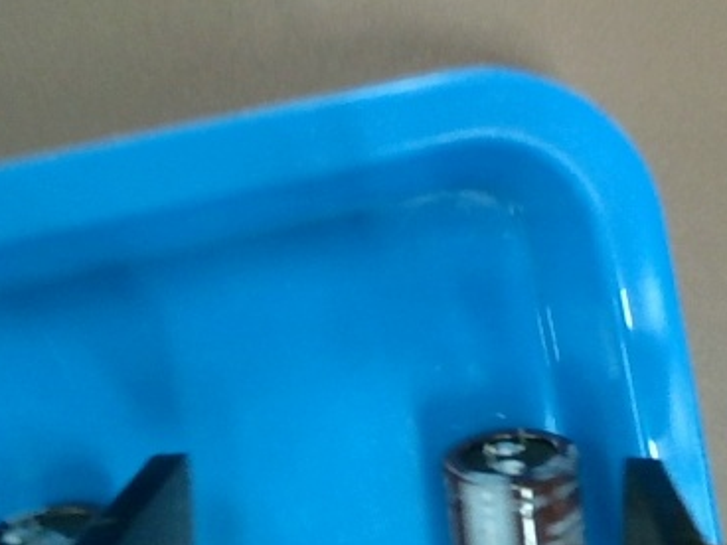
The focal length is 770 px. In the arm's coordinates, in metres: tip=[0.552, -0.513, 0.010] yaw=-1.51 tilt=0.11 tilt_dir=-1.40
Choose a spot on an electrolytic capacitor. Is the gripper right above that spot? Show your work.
Electrolytic capacitor: at (512, 480)
Spot straight below the gripper: (403, 476)
Gap right in the picture: about 0.022 m
Gap up in the picture: about 0.008 m
Picture right, in the arm's axes = (cos(yaw), sin(yaw)) = (cos(-1.51), sin(-1.51)) = (0.061, -0.998)
Picture up, in the arm's axes = (-sin(yaw), cos(yaw)) = (0.998, 0.061)
Move = gap right * picture right + gap up * picture up = 0.022 * (0.061, -0.998) + 0.008 * (0.998, 0.061) = (0.009, -0.021) m
Target = tip + move = (0.552, -0.513) + (0.009, -0.021) = (0.561, -0.534) m
Length of the move = sqrt(0.009^2 + (-0.021)^2) = 0.023 m
Lined up (within 0.02 m)? 0.023 >= 0.02, so no
